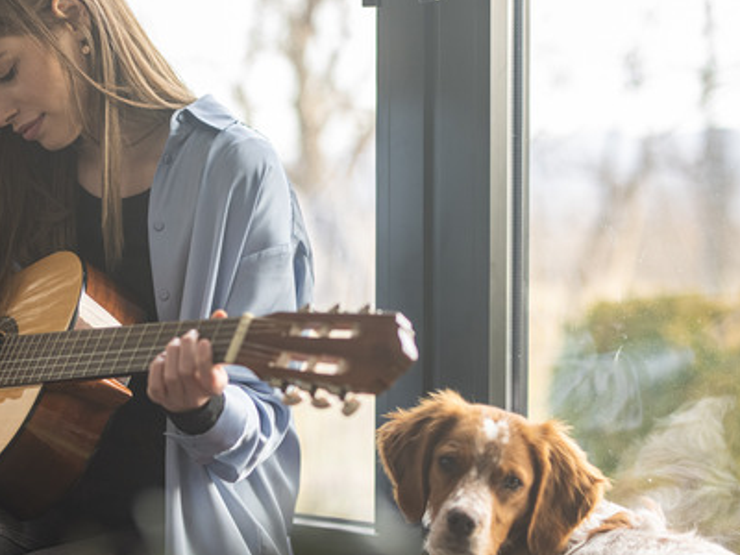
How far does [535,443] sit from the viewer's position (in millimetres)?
1238

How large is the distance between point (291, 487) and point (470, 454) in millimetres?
297

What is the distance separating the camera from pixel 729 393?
1321 mm

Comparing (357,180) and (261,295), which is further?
(357,180)

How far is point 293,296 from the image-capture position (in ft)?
4.41

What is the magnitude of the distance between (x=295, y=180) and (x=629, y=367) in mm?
551

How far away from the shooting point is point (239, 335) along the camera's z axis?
3.46ft

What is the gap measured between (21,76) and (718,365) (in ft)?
2.86

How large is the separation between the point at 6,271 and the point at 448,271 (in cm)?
55

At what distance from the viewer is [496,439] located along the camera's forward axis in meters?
1.24

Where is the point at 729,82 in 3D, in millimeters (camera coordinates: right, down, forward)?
(387, -210, 1343)

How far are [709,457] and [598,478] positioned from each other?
16 centimetres

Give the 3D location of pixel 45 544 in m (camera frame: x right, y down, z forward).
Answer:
(-0.37, 0.31, 1.32)

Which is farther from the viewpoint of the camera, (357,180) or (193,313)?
(357,180)

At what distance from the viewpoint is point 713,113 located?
4.45ft

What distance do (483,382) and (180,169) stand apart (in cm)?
45

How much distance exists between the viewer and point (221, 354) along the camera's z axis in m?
1.07

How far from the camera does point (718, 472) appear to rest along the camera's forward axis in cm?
132

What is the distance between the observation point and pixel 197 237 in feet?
4.40

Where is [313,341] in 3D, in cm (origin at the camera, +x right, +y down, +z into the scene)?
(-5, 5, 101)

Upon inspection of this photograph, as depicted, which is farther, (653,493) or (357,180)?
(357,180)
